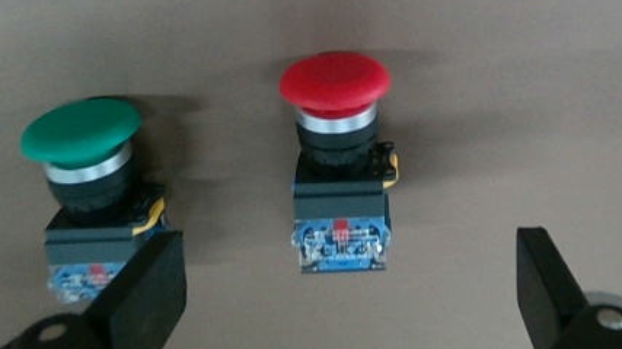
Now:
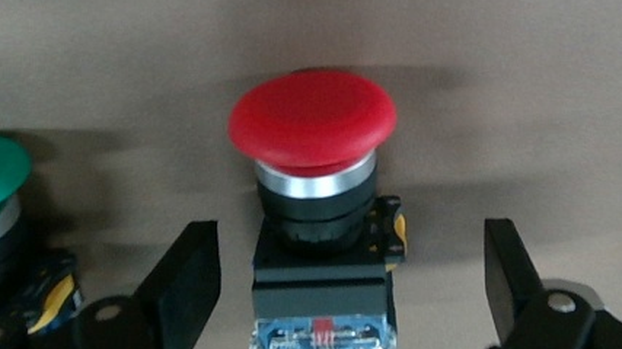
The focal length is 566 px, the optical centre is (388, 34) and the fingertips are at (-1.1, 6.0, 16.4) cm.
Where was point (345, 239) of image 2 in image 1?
[356, 165]
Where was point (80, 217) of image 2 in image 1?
[169, 158]
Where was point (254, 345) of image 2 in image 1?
[293, 240]
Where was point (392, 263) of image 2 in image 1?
[388, 182]
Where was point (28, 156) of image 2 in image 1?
[138, 113]
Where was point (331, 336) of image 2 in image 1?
[346, 233]
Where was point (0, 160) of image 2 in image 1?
[120, 115]
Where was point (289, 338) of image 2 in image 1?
[317, 234]
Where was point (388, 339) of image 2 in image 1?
[385, 236]
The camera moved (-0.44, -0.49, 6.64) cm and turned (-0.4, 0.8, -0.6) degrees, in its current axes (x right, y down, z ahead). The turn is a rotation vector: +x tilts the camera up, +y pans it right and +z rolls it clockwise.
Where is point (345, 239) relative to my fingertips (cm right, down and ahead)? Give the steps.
In image 1: (356, 165)
Lens distortion: small
Without the rotation = (356, 165) rotated by (0.4, -0.8, 0.6) degrees = (347, 161)
Shift in y = 161 - 239 = -78 px
Pixels from centre = 161 - 34 = 127 px
Depth = (focal length * move down - pixels from centre * move ahead) / shift = (566 * (-0.49) - 127 * 6.64) / (-78) = (-277.34 - 843.28) / (-78) = -1120.62 / (-78) = 14.4 cm
Right of the camera = (x - centre x) * depth / focal length = (345 - 388) * 14.4 / 566 = -1.1 cm
Down from the camera = (y - centre y) * depth / focal length = (239 - 34) * 14.4 / 566 = 5.2 cm
From the fingertips = (right, down, depth) - fingertips = (-1.1, 5.2, 14.4) - (-1.1, 6.0, 16.4) = (0.0, -0.8, -2.0) cm
Between the fingers? yes
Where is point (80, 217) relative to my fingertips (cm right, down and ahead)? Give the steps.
In image 1: (169, 158)
Lens distortion: small
Without the rotation = (169, 158) rotated by (0.4, -0.8, 0.6) degrees = (159, 152)
Shift in x = 159 - 80 = 79 px
Pixels from centre = 159 - 388 = -229 px
Depth = (focal length * move right - pixels from centre * move ahead) / shift = (566 * (-0.44) - (-229) * 6.64) / 79 = (-249.04 - (-1520.56)) / 79 = 1271.52 / 79 = 16.1 cm
Right of the camera = (x - centre x) * depth / focal length = (80 - 388) * 16.1 / 566 = -8.8 cm
Down from the camera = (y - centre y) * depth / focal length = (217 - 34) * 16.1 / 566 = 5.2 cm
From the fingertips = (right, down, depth) - fingertips = (-8.8, 5.2, 16.1) - (-1.1, 6.0, 16.4) = (-7.7, -0.8, -0.3) cm
Between the fingers? no
